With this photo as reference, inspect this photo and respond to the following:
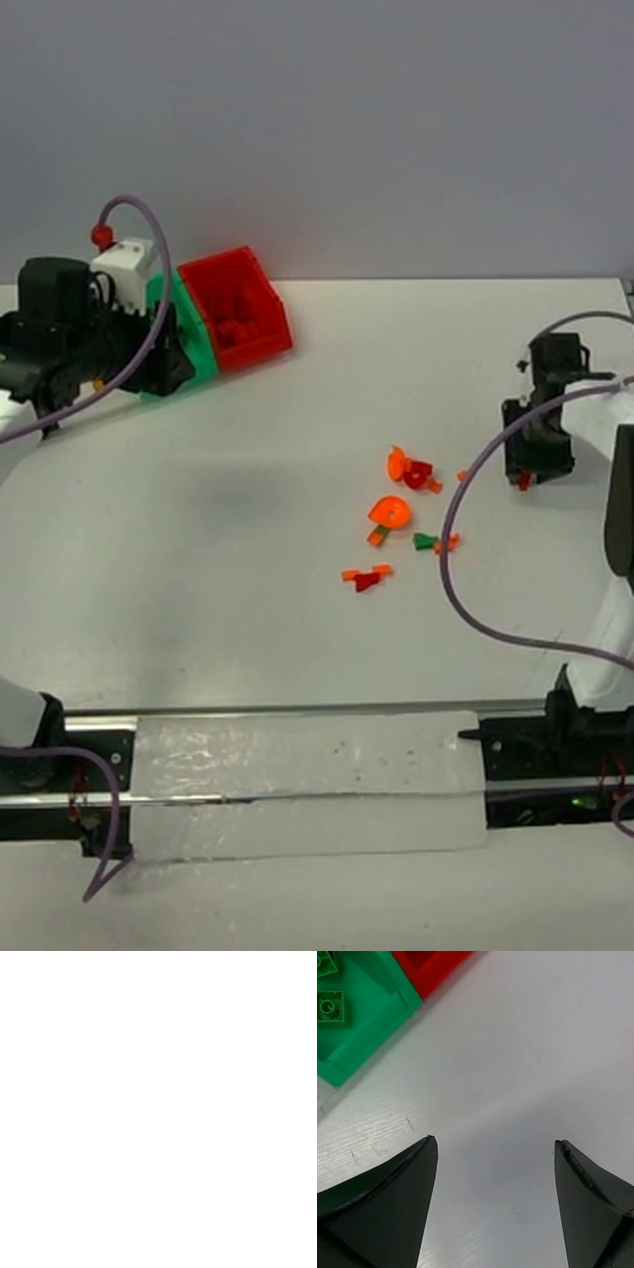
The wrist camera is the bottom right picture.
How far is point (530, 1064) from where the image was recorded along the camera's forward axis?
1.265 ft

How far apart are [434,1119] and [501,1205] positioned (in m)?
0.119

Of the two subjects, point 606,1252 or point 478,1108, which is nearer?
point 606,1252

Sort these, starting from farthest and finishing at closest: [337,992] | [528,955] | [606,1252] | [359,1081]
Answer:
1. [528,955]
2. [359,1081]
3. [337,992]
4. [606,1252]

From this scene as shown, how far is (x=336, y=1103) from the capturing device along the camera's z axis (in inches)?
14.10

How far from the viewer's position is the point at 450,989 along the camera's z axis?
382mm

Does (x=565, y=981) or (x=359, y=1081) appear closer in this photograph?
(x=359, y=1081)

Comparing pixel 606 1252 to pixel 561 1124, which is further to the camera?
pixel 561 1124

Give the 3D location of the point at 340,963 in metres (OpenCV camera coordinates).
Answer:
(-0.141, -0.154, 0.363)

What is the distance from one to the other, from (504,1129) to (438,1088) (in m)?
0.086

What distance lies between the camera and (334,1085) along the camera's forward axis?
327mm

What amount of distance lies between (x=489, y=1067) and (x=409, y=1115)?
0.335ft

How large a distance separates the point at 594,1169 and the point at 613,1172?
1.037ft

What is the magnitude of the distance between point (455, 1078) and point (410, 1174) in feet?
0.881

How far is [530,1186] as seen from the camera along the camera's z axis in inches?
14.72

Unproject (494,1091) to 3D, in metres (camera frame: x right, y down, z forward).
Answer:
(0.022, -0.020, 0.378)

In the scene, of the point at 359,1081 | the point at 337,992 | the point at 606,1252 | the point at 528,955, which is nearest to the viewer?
the point at 606,1252

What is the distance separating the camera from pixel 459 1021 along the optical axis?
380mm

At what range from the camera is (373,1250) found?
0.275 feet

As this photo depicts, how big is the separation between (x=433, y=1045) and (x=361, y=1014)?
80mm

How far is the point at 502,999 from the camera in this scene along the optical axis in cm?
38.8

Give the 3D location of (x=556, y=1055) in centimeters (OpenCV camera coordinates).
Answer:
(9.6, -6.4, 39.0)

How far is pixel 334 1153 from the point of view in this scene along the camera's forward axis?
0.354 meters
